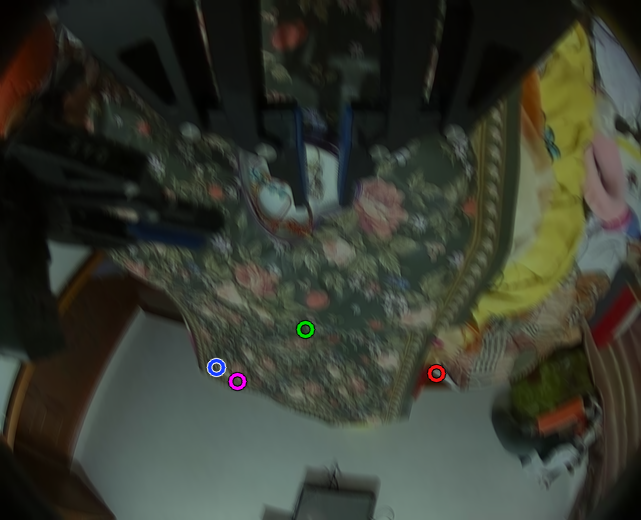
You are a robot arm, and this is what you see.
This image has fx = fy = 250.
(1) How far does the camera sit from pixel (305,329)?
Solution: About 393 millimeters.
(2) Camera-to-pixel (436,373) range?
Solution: About 773 millimeters.
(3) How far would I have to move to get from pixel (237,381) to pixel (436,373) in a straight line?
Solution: About 725 millimeters.
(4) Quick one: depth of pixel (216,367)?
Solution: About 764 millimeters.
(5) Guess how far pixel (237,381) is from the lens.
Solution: About 771 millimeters.
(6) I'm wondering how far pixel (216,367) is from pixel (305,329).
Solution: About 570 millimeters.
